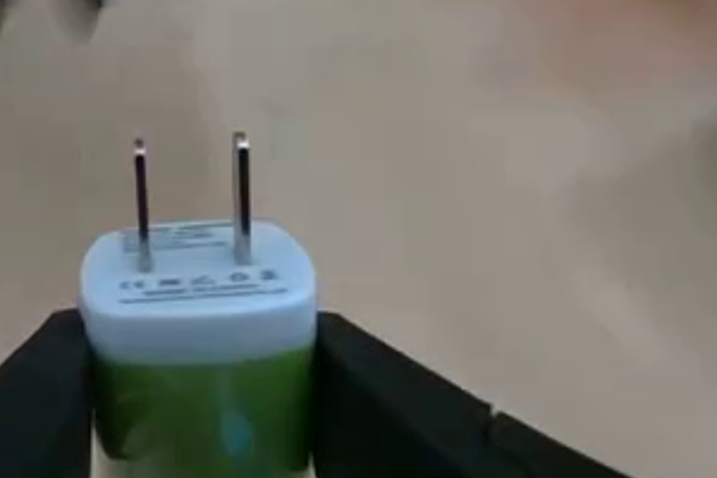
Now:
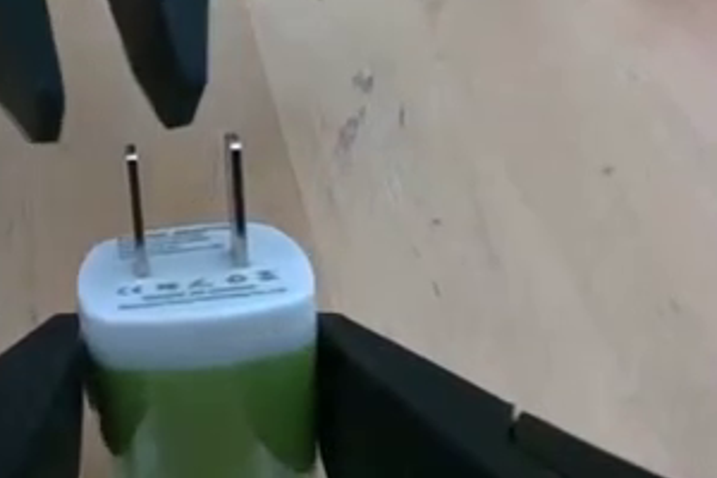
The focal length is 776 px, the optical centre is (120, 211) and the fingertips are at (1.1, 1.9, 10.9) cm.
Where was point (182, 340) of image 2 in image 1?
[187, 337]
